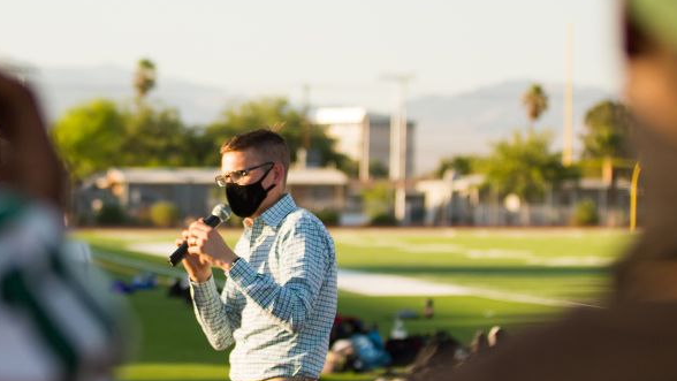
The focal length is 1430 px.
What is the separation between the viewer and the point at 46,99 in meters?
1.70

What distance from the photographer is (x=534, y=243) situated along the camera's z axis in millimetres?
58607

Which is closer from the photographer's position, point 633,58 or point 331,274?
point 633,58

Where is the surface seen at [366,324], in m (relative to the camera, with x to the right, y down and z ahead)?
(0.42, 2.01, 21.50)

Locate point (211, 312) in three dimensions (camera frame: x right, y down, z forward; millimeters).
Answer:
(-605, 581, 6771)

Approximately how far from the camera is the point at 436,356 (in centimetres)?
240

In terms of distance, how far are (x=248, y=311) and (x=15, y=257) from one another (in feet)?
17.4

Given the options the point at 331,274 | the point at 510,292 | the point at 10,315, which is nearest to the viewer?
the point at 10,315

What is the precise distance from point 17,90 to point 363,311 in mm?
22269

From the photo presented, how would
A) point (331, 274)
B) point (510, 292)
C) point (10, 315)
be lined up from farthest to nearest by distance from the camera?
point (510, 292) > point (331, 274) > point (10, 315)

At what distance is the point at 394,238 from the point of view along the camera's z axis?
199 ft

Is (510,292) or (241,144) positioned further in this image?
(510,292)

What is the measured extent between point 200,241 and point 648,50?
518 cm

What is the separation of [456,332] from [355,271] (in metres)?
15.1

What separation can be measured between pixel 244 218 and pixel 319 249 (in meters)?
0.49

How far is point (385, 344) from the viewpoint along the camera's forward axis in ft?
53.2

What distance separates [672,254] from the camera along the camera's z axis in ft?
4.40

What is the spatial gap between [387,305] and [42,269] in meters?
23.8

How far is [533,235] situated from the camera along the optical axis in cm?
7038

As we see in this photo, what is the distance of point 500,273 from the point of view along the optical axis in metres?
36.0

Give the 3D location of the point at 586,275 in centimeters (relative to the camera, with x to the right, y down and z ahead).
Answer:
(589, 203, 3446)

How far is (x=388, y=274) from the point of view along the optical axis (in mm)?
34485

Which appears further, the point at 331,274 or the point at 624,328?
the point at 331,274
